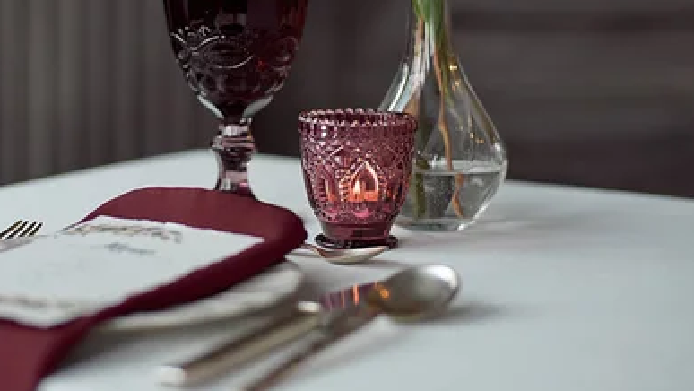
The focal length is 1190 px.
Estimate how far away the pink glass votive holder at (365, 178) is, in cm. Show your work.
Edges: (357, 108), (357, 249)
True span ≈ 10.5 cm
Span in pixels = 249 − 108 = 141 px
Depth = focal length × true span ÷ span in pixels = 1190 × 10.5 ÷ 141 = 88.6 cm
